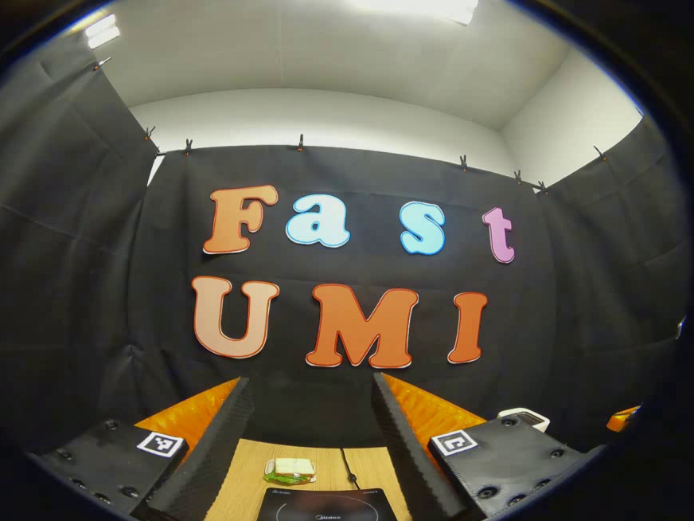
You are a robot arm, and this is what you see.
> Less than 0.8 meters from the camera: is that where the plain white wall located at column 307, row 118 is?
No.
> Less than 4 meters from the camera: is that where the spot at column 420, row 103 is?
Yes.
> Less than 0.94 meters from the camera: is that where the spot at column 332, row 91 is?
No.
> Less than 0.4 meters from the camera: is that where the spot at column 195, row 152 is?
No.
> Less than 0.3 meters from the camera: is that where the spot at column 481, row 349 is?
No.
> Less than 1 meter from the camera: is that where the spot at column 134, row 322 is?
Yes.
